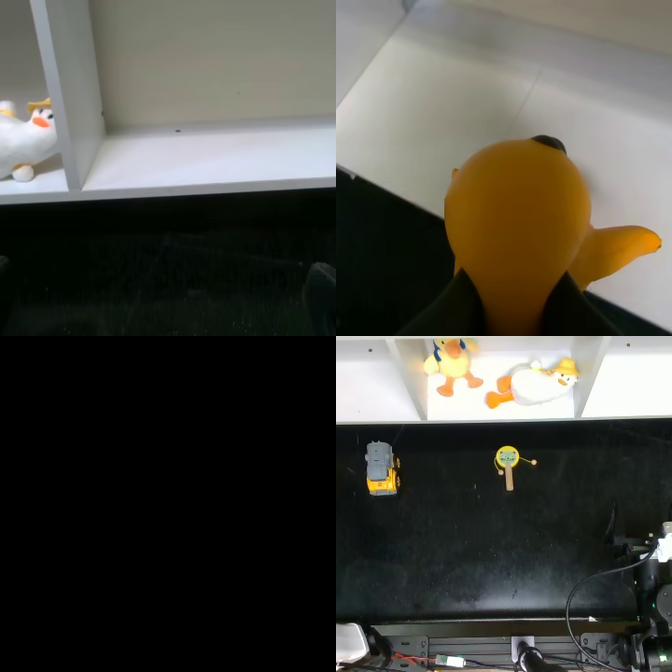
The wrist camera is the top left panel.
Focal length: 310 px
Please give the horizontal and the vertical move that line up the jaws with the divider at 69,93.

left 3.6 inches, up 0.0 inches

Question for the scene: gripper goes 5 inches ahead in its facing direction — is the divider at 69,93 still beyond it? (Y/N)

Y

